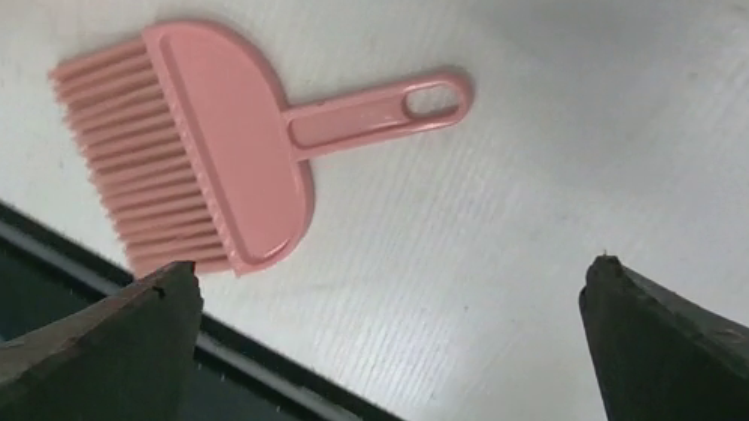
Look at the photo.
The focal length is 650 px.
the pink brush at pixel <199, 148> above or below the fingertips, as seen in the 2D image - above
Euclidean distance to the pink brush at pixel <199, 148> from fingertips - 18 centimetres
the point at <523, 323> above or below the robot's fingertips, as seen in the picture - below
